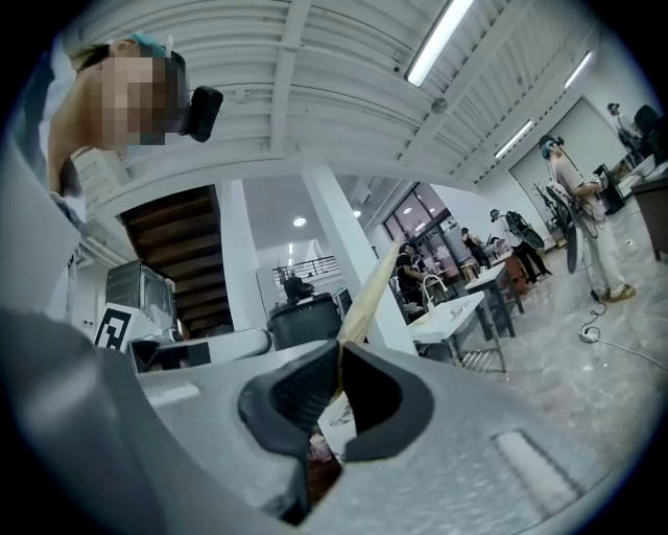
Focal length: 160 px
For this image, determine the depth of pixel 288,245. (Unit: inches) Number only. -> 267
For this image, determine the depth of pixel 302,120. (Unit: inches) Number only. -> 50
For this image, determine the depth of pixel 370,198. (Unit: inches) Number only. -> 250
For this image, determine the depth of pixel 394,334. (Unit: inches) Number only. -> 37
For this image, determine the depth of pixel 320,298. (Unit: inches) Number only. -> 49
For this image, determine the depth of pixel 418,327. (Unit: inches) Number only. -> 43
